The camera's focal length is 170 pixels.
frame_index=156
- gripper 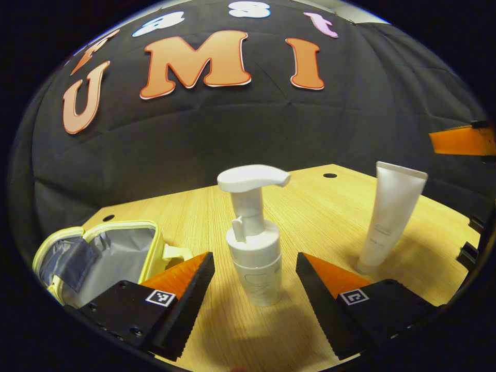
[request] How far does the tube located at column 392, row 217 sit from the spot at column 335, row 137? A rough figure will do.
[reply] Approx. 0.65 metres.
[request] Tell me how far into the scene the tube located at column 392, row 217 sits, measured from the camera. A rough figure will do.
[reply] Approx. 0.12 metres.
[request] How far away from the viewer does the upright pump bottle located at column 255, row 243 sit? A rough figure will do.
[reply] Approx. 0.11 metres.
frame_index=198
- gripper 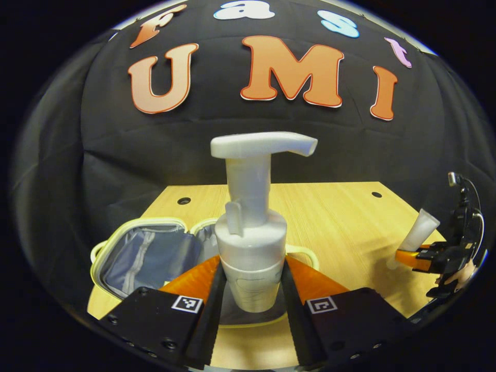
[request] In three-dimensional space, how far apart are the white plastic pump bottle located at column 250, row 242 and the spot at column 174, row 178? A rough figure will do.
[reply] Approx. 0.73 metres.
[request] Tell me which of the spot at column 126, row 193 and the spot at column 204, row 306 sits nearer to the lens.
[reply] The spot at column 204, row 306.
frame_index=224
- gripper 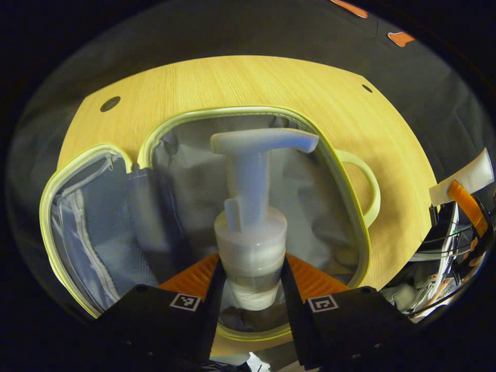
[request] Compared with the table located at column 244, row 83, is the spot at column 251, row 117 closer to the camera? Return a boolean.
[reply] True
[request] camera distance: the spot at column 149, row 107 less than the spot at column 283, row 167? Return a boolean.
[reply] False
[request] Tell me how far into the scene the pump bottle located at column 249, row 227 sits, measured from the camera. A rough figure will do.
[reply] Approx. 0.09 metres.
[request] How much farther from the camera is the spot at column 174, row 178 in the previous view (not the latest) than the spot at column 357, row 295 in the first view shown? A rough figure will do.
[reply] 0.67 metres.
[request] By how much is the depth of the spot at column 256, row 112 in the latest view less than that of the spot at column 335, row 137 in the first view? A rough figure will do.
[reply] 0.45 metres.
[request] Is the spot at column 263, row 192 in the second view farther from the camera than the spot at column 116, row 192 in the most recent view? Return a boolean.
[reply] False
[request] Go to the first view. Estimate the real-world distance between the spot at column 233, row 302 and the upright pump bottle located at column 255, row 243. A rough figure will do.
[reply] Approx. 0.15 metres.
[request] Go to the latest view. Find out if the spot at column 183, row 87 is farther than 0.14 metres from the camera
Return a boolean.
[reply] True
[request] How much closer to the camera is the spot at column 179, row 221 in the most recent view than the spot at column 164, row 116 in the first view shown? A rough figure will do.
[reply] 0.28 metres.
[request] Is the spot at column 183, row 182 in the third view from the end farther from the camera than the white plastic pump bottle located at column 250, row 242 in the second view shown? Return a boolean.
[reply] True
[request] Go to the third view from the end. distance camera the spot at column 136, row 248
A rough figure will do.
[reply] Approx. 0.27 metres.
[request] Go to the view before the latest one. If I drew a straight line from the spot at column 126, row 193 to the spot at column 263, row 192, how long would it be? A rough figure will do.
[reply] Approx. 0.89 metres.
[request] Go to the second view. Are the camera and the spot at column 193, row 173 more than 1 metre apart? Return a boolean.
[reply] False
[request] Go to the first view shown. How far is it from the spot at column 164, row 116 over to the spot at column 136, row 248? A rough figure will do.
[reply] Approx. 0.46 metres.
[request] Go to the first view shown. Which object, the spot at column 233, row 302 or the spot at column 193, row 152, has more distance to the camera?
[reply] The spot at column 193, row 152.
